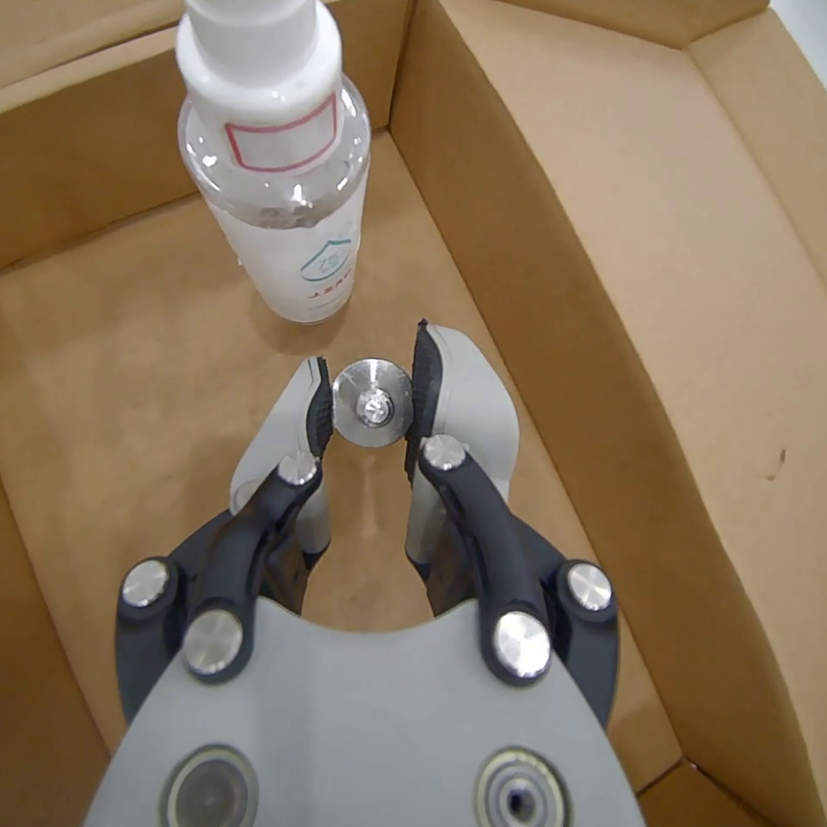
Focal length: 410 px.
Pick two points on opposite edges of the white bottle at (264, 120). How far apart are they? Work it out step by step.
Physical size: about 3.8 cm
Opposite edges: (179, 124), (367, 117)
Size in the image = sqrt((367 - 179)^2 + (124 - 117)^2) = 188 px
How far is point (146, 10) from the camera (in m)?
0.118
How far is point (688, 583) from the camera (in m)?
0.129
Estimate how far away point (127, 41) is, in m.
0.119
